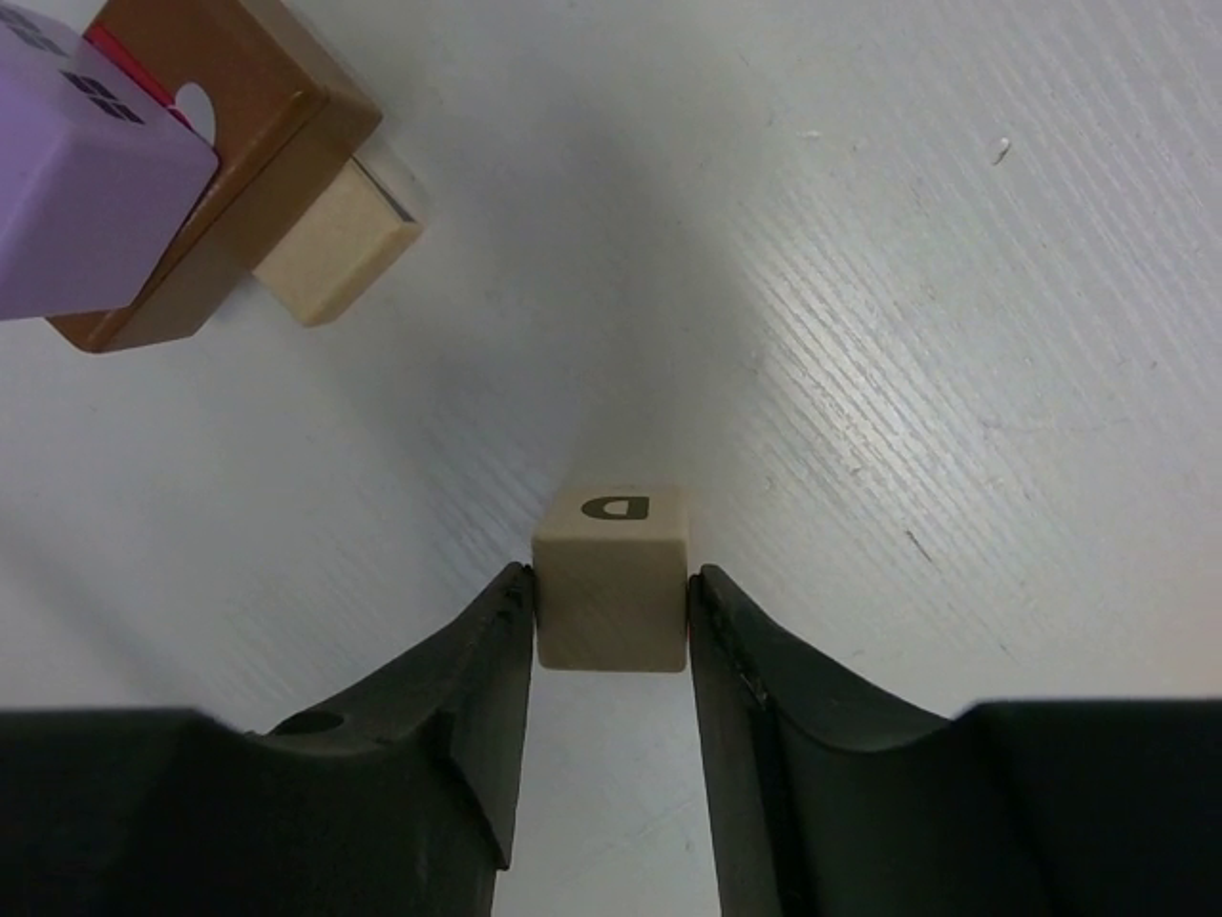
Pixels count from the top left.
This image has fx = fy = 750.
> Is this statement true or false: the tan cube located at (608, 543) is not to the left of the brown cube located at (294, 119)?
True.
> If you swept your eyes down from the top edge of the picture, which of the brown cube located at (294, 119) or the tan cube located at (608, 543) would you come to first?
The brown cube.
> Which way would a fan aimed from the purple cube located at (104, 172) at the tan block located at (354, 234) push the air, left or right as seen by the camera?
Right.
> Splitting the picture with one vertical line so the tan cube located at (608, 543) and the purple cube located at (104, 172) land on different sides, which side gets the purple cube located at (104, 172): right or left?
Left.
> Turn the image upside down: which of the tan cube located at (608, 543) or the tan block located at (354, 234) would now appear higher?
The tan cube.
